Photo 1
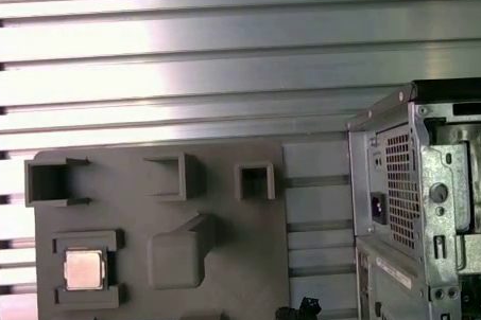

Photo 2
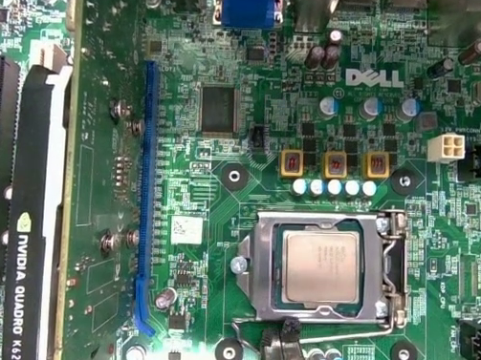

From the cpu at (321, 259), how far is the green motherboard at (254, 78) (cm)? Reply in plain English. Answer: Roughly 8 cm.
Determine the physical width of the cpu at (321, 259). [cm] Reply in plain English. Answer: About 3 cm, judging by the image.
